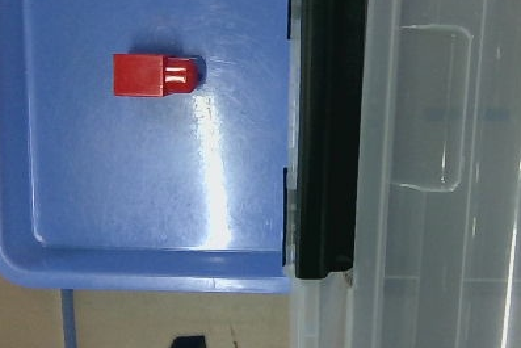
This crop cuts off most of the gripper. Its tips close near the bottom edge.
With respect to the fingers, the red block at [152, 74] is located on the left.
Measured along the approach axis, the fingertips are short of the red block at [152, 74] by 28.6cm.
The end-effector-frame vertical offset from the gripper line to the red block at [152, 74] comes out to 6.2cm up.
